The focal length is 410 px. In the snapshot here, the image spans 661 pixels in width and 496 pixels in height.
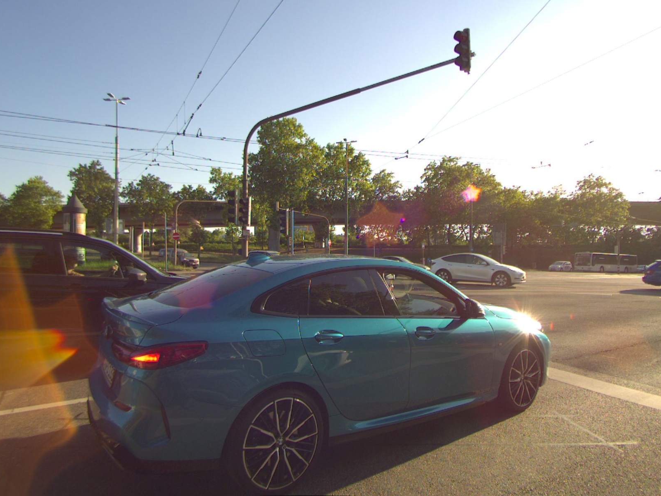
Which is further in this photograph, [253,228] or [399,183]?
[399,183]

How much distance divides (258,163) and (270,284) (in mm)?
45720

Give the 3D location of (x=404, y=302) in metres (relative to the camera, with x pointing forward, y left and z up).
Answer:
(4.19, -0.75, -0.53)

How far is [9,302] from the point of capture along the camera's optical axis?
4.22 m

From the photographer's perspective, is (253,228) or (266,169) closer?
(266,169)

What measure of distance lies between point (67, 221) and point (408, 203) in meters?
61.9

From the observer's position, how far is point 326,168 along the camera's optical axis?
54057mm

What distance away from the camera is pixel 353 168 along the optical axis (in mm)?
54010

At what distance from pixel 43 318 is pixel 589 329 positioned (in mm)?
9306

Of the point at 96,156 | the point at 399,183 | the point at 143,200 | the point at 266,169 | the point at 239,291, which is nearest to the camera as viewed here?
the point at 239,291

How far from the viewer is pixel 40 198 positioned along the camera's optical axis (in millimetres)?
71474

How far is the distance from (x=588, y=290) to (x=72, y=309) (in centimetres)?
1834

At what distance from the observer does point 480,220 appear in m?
67.0

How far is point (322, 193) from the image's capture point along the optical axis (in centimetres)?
5542

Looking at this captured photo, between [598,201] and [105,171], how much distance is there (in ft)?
301

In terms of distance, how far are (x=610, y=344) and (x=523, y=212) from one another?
67.0 metres

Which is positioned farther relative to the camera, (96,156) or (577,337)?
(96,156)

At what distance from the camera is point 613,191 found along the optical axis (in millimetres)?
82518

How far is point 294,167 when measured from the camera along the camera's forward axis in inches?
1814

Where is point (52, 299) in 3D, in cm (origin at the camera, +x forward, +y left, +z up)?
(442, 313, -55)

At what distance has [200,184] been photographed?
56.2m

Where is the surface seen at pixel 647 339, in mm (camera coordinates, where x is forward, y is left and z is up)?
(7616, -5691, -1574)

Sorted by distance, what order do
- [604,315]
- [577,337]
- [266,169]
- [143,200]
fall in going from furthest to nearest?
[143,200] → [266,169] → [604,315] → [577,337]
